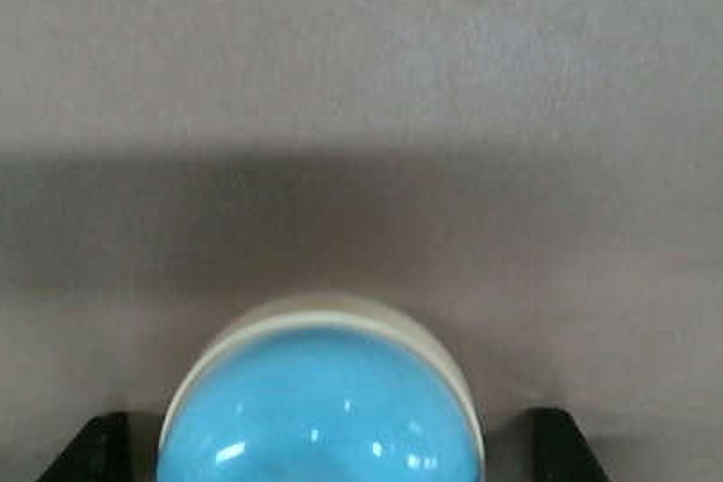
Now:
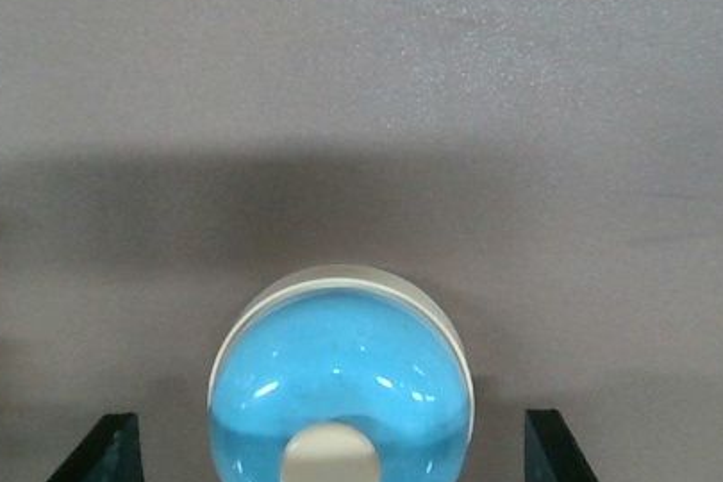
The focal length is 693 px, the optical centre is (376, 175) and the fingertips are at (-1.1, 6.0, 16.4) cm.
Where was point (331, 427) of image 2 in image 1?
out of view
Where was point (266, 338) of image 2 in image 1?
[229, 389]
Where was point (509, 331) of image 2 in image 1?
[526, 371]
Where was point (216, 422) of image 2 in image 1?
out of view
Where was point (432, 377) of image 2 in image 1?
[433, 436]
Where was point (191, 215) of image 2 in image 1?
[141, 233]
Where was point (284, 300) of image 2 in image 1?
[252, 341]
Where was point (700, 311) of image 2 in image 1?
out of view
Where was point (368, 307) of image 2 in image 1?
[354, 352]
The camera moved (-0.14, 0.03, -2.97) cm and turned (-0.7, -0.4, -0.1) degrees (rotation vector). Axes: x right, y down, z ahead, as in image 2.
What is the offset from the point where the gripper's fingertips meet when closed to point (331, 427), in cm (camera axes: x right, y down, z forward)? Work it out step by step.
Same point in image 1: out of view, so can't triangulate
Estimated depth ≈ 13.6 cm
Right of the camera = (x - centre x) * depth / focal length = (331 - 376) * 13.6 / 693 = -0.9 cm
Down from the camera = (y - centre y) * depth / focal length = (427 - 175) * 13.6 / 693 = 4.9 cm
From the fingertips = (right, down, depth) - fingertips = (-0.9, 4.9, 13.6) - (-1.1, 6.0, 16.4) = (0.2, -1.1, -2.8) cm
Between the fingers? maybe
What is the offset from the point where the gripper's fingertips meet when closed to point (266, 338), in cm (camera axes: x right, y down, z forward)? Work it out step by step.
Same point in image 1: (229, 389)
Lens distortion: small
With the camera's turn undone = (229, 389) rotated by (0.7, 0.4, 0.1) degrees = (234, 379)
Shift in y = 379 - 338 = 41 px
Pixels from centre = 379 - 175 = 204 px
Depth = (focal length * move down - pixels from centre * move ahead) / shift = (693 * 0.03 - 204 * (-2.97)) / 41 = (20.79 - (-605.88)) / 41 = 626.67 / 41 = 15.3 cm
Right of the camera = (x - centre x) * depth / focal length = (266 - 376) * 15.3 / 693 = -2.4 cm
Down from the camera = (y - centre y) * depth / focal length = (338 - 175) * 15.3 / 693 = 3.6 cm
From the fingertips = (right, down, depth) - fingertips = (-2.4, 3.6, 15.3) - (-1.1, 6.0, 16.4) = (-1.3, -2.4, -1.1) cm
Between the fingers? no
